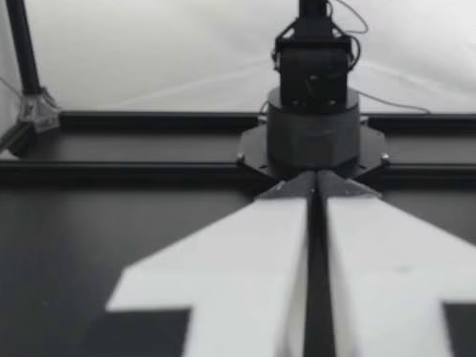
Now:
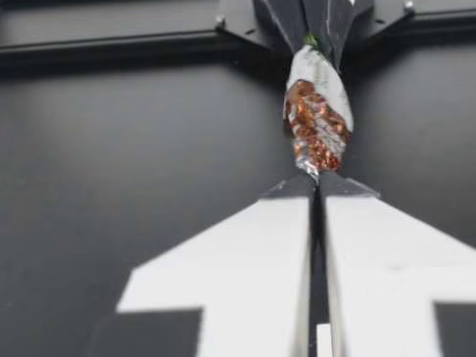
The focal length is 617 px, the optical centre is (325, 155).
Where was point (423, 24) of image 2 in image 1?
[396, 172]
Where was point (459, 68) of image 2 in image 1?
[420, 207]
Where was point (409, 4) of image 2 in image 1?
[386, 156]
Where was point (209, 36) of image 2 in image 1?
[229, 167]
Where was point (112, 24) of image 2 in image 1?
[151, 152]
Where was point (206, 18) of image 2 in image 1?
[228, 154]
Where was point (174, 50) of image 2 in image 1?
[201, 176]
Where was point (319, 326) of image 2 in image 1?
out of view
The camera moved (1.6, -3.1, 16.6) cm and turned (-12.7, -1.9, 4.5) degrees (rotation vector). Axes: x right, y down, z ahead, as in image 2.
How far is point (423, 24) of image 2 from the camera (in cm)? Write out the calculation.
Same point in image 1: (396, 172)
Lens distortion: small
With the camera's turn undone = (396, 172) rotated by (12.7, 1.9, -4.5) degrees = (414, 27)
Disparity in x = 414 - 423 = -9 px, too small to triangulate
Depth by eye ≈ 60.6 cm
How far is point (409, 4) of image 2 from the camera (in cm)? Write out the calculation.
Same point in image 1: (386, 156)
Lens distortion: small
With the camera's turn undone = (386, 156) rotated by (12.7, 1.9, -4.5) degrees = (403, 11)
Disparity in y = 11 - 4 = 7 px, too small to triangulate
Depth by eye ≈ 60.3 cm
